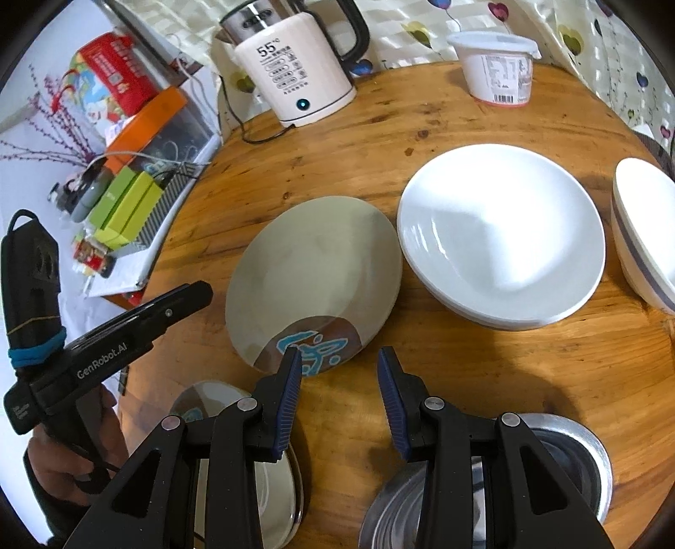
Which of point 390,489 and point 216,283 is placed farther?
point 216,283

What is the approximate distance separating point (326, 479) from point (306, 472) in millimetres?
15

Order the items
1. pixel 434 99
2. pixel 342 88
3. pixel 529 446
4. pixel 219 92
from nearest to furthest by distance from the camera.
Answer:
1. pixel 529 446
2. pixel 434 99
3. pixel 342 88
4. pixel 219 92

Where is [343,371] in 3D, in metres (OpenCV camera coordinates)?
(0.004, 0.056, 0.165)

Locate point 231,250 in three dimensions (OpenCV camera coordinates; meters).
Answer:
(-0.120, -0.041, 0.276)

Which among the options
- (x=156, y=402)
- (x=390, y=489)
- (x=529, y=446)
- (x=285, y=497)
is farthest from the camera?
(x=156, y=402)

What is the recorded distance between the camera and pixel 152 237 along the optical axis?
16.98 inches

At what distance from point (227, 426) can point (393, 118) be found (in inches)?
13.52

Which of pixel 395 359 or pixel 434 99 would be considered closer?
pixel 395 359

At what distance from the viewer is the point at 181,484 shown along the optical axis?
0.044m

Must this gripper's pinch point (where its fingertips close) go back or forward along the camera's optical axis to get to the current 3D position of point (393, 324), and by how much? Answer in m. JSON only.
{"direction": "forward", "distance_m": 0.036}

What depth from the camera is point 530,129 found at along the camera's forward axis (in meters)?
0.184

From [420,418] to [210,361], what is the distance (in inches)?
8.20

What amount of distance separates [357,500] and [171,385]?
8.92 inches

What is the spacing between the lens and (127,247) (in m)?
0.447

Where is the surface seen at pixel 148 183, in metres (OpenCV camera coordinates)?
(-0.420, -0.229, 0.431)

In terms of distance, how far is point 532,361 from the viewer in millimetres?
117

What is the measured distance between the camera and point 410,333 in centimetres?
15.8

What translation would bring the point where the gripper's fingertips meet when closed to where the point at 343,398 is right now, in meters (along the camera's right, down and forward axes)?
(0.003, 0.035, 0.027)

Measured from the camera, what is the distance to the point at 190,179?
50.2 cm

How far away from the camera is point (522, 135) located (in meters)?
0.185

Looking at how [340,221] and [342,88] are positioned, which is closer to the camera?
[340,221]

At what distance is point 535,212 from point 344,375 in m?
0.159

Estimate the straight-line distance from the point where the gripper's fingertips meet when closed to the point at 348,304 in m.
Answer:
0.050

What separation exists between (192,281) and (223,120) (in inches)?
16.50

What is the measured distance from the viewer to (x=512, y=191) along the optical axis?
120 mm

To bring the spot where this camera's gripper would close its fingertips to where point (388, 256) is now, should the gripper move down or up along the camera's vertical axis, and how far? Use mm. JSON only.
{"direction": "up", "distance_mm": 56}
